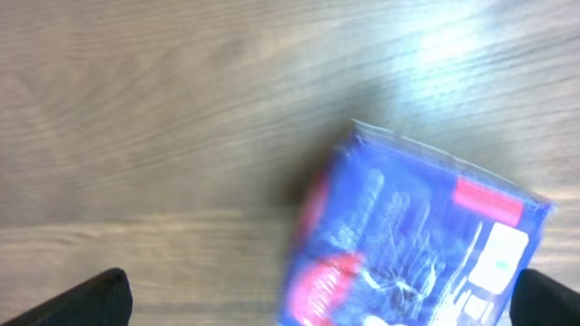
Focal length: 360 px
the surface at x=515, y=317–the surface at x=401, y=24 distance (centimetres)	20.0
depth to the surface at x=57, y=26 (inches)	11.4
